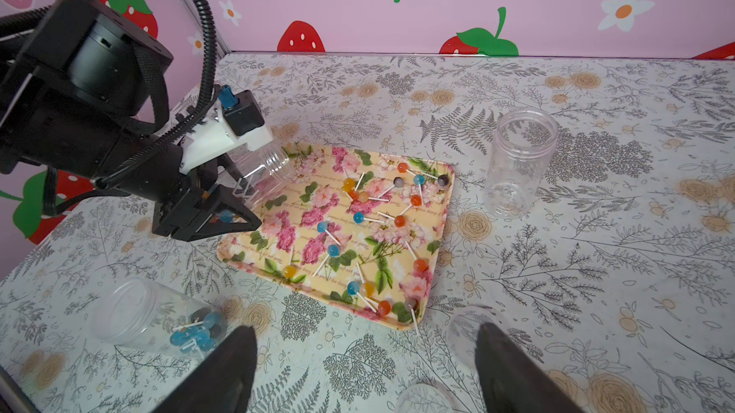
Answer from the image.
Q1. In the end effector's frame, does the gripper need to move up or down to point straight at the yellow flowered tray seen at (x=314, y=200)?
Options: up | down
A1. down

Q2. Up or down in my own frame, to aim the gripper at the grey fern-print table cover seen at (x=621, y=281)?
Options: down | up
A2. down

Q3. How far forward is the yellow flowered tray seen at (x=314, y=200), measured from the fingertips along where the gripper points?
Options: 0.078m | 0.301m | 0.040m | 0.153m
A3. 0.301m

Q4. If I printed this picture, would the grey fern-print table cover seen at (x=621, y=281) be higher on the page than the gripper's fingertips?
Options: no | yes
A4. yes

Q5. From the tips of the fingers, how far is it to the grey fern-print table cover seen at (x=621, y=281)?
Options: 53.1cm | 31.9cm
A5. 31.9cm

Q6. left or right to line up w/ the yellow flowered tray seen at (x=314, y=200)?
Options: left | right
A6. left

